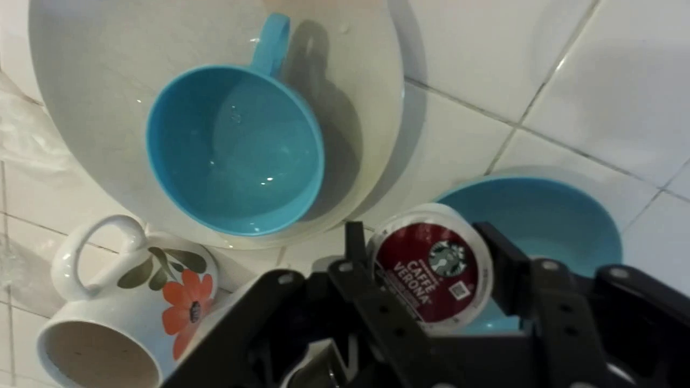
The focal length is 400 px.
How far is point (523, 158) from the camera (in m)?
0.262
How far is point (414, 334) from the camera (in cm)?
8.7
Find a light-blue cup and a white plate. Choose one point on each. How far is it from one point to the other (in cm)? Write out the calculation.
Light-blue cup: pixel (235, 141), depth ≈ 26.7 cm
White plate: pixel (114, 47), depth ≈ 24.2 cm
Difference across the image ≈ 8.7 cm
Depth difference = 26.7 - 24.2 = 2.5 cm
Distance = √(difference across the image² + depth difference²) = √(8.7² + 2.5²) = 9.1 cm
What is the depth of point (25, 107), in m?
0.274
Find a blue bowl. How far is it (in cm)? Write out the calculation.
Position in the image: (554, 221)
Edge pixels: (457, 187), (621, 246)
Span in the image = √((621 - 457)² + (246 - 187)²) = 174 px
True span ≈ 11.0 cm
Distance from the camera = focal length · true span / span in the image = 400 · 11.0 / 174 = 25.3 cm
